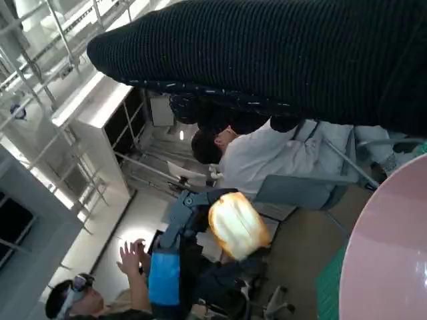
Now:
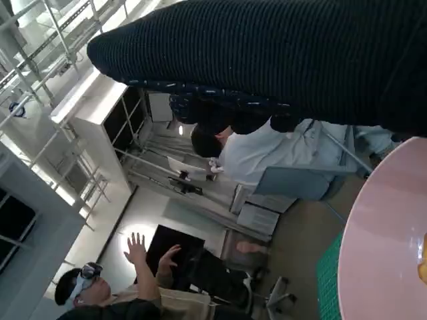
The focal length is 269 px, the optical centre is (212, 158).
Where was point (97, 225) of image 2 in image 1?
[95, 229]
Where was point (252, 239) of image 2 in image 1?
hidden
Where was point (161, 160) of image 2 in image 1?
[161, 165]
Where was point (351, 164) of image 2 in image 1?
[352, 174]
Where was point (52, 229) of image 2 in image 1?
[49, 232]
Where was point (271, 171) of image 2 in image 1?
[271, 179]
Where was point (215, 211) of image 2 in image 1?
hidden
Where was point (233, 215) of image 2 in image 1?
hidden
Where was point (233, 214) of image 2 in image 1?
hidden
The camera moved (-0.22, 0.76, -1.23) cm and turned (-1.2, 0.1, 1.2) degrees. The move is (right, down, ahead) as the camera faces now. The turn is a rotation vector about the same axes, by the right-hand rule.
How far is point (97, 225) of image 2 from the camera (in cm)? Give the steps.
Same point in image 1: (95, 229)
Lens distortion: small
With the camera's turn undone = (95, 229) rotated by (1.2, -0.1, -1.2) degrees = (97, 225)
Shift in x = 97 - 97 = 0 px, too small to triangulate
Depth by eye ≈ 424.8 cm
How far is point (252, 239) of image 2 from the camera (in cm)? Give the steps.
Same point in image 1: hidden, so can't triangulate
Depth by eye ≈ 417.6 cm
